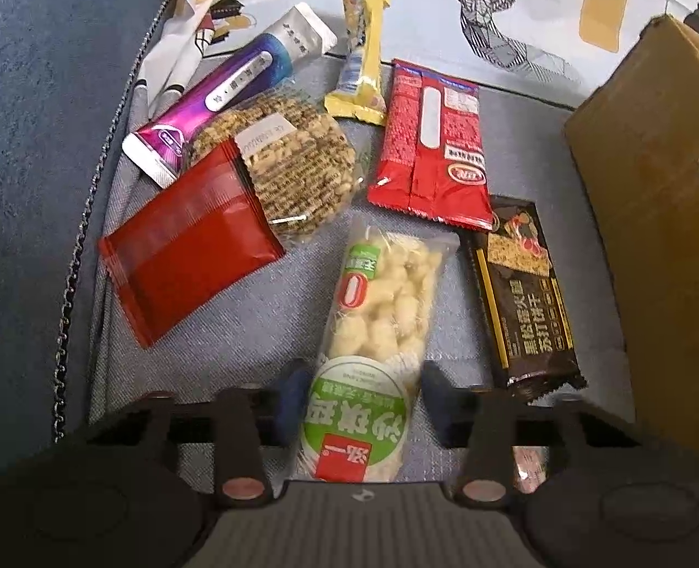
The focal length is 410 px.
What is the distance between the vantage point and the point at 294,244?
0.188m

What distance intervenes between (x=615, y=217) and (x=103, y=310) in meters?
0.289

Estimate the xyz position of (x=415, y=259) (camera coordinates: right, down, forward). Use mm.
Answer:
(27, -10, 171)

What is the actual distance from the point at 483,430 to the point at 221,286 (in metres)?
0.116

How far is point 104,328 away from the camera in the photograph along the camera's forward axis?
0.157 meters

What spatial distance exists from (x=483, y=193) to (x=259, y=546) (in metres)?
0.195

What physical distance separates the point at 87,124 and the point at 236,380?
125 millimetres

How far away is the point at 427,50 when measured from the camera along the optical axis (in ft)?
0.891

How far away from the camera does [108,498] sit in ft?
0.174

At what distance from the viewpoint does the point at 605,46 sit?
1.092 feet

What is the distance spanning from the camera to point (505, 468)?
6.5cm

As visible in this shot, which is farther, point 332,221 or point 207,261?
point 332,221

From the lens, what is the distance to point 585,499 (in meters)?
0.050

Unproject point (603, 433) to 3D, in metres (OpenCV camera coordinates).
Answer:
(0.053, 0.032, 0.070)

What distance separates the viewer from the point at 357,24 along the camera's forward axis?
226 millimetres

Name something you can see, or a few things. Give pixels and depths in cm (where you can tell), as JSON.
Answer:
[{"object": "red wafer pack", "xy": [433, 140], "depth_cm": 21.3}, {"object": "plain red packet", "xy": [185, 245], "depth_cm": 15.7}, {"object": "clear puffed-snack bag", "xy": [378, 328]}, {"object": "round grain cake", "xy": [284, 162], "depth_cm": 17.9}, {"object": "purple tube", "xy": [229, 91], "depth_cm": 20.0}, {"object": "dark cracker pack", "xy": [526, 300], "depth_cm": 18.7}]

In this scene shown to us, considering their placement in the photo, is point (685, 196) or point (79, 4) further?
point (685, 196)
